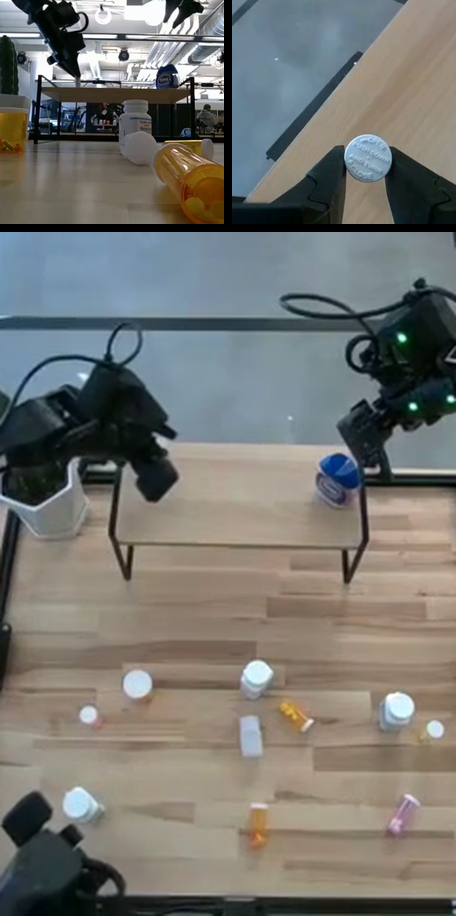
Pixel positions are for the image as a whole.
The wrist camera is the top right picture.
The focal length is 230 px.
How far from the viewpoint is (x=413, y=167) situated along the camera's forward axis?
0.080 metres

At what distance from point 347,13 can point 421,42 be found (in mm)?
1431

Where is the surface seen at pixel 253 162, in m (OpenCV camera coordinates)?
(-0.471, 0.265, 1.215)

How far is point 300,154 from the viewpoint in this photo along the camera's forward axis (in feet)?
0.575

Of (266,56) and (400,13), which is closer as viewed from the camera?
(400,13)

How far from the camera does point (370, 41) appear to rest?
1.405m

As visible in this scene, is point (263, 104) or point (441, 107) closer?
point (441, 107)

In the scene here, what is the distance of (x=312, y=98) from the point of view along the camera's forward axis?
130.9 centimetres

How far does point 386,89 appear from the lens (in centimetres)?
18.4

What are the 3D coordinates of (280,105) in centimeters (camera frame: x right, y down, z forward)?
(-35.7, -3.4, 131.7)

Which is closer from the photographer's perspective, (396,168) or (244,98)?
(396,168)

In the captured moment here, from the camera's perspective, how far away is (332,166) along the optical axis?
0.268 feet

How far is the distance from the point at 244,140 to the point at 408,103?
1.251 metres

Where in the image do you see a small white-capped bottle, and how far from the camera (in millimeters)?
[367, 159], 93 millimeters

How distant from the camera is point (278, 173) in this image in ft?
0.564

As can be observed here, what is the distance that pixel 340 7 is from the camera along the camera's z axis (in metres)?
1.528

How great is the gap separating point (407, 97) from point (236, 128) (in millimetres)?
1299

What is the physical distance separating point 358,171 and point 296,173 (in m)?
0.092
